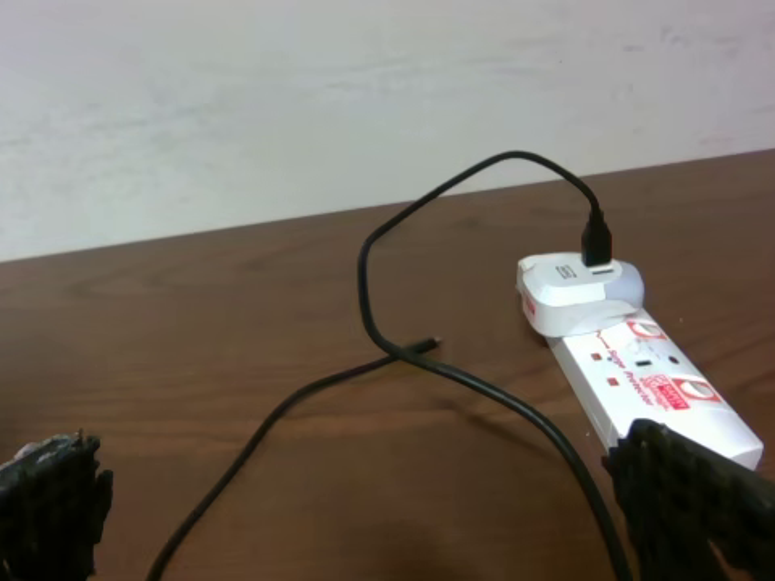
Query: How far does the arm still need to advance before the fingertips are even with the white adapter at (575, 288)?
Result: 22 cm
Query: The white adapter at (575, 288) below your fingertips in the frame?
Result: no
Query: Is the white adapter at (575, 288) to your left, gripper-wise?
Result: no
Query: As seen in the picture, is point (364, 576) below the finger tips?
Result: yes
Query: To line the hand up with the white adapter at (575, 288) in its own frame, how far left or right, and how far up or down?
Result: right by 14 cm, down by 6 cm
